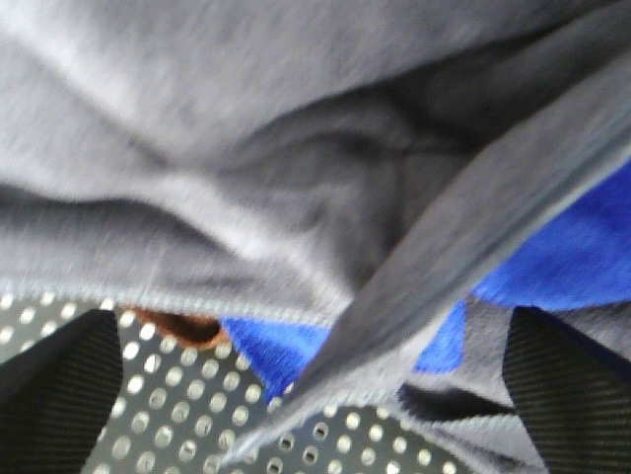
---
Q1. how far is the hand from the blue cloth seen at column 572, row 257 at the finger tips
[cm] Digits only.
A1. 7.1

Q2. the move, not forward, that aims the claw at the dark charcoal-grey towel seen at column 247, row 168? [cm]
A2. left 1.6, up 4.1

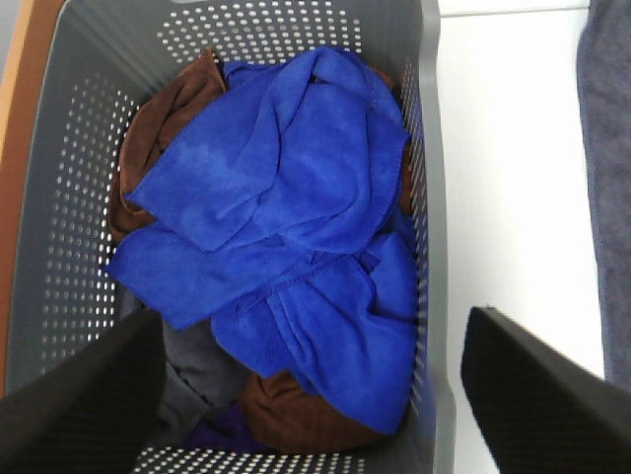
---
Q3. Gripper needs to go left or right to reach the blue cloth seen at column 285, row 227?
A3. left

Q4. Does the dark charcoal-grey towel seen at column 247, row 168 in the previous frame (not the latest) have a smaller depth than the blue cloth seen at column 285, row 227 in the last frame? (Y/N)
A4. Y

